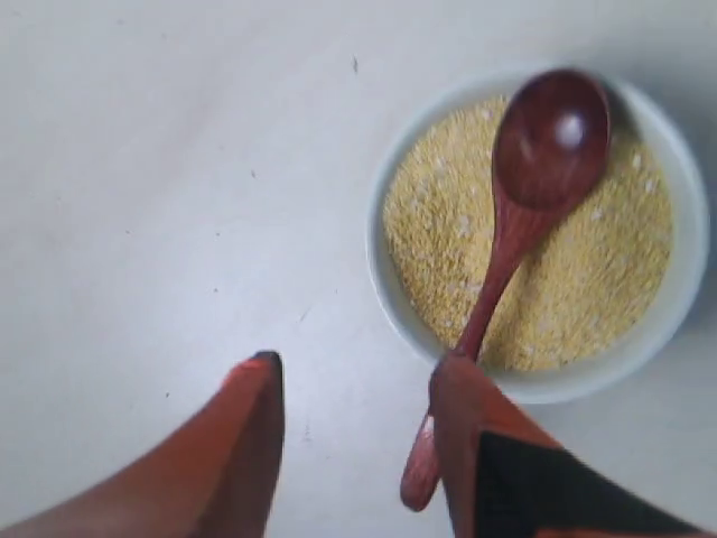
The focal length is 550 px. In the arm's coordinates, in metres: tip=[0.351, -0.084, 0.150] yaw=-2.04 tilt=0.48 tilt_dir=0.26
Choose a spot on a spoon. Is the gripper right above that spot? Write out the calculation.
Spoon: pixel (551, 146)
Going straight down, the gripper lands at: (454, 315)
Gap right in the image ≈ 0.039 m
Gap up in the image ≈ 0.067 m
Image right, in the arm's axes = (cos(yaw), sin(yaw)) = (cos(-2.04), sin(-2.04)) = (-0.452, -0.892)
Image up, in the arm's axes = (-sin(yaw), cos(yaw)) = (0.892, -0.452)
Move = gap right · image right + gap up · image up = 0.039 · (-0.452, -0.892) + 0.067 · (0.892, -0.452) = (0.042, -0.065) m
New position = tip + move = (0.351, -0.084) + (0.042, -0.065) = (0.393, -0.149) m
Distance to move = √(0.042² + (-0.065)²) = 0.077 m
Lined up (within 0.02 m)? 0.077 ≥ 0.02, so no
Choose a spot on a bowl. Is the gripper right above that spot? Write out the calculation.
Bowl: pixel (596, 372)
Going straight down, the gripper lands at: (454, 315)
Gap right in the image ≈ 0.055 m
Gap up in the image ≈ -0.017 m
Image right, in the arm's axes = (cos(yaw), sin(yaw)) = (cos(-2.04), sin(-2.04)) = (-0.452, -0.892)
Image up, in the arm's axes = (-sin(yaw), cos(yaw)) = (0.892, -0.452)
Move = gap right · image right + gap up · image up = 0.055 · (-0.452, -0.892) + (-0.017) · (0.892, -0.452) = (-0.040, -0.041) m
New position = tip + move = (0.351, -0.084) + (-0.040, -0.041) = (0.311, -0.125) m
Distance to move = √((-0.040)² + (-0.041)²) = 0.057 m
Lined up (within 0.02 m)? 0.057 ≥ 0.02, so no
